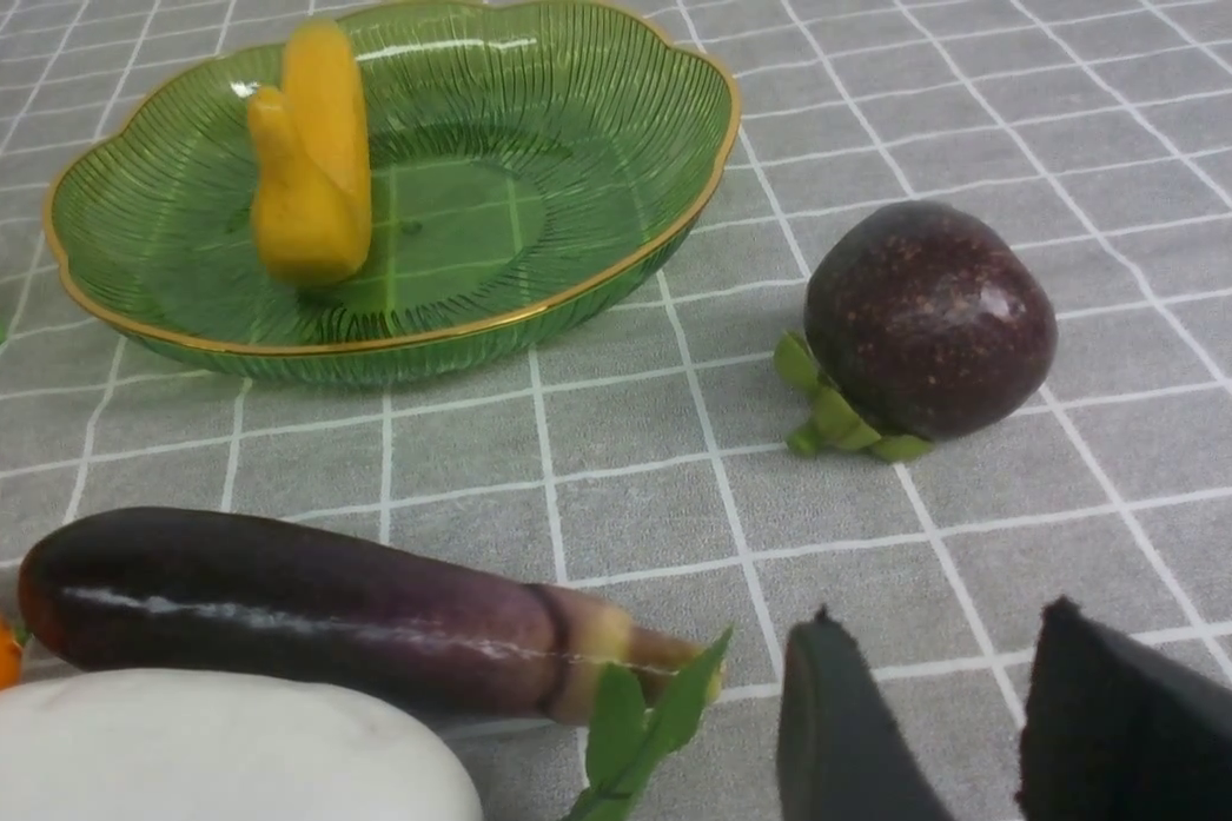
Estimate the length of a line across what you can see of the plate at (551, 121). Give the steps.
Actual size ≈ 23.5 cm
Edge pixels: (76, 300), (734, 82)
Size in pixels = √((734 - 76)² + (300 - 82)²) = 693 px
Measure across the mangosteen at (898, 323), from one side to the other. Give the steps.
Actual size ≈ 6.0 cm
Edge pixels: (856, 225), (947, 438)
Size in pixels = √((947 - 856)² + (438 - 225)²) = 232 px
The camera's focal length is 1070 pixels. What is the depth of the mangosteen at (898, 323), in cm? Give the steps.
Distance from the camera = focal length × actual size / size in pixels = 1070 × 6.0 / 232 = 27.7 cm
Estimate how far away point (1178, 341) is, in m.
0.315
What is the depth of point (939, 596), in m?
0.261
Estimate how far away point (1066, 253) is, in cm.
35.1
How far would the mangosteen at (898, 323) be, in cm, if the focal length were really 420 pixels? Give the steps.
Distance from the camera = focal length × actual size / size in pixels = 420 × 6.0 / 232 = 10.9 cm
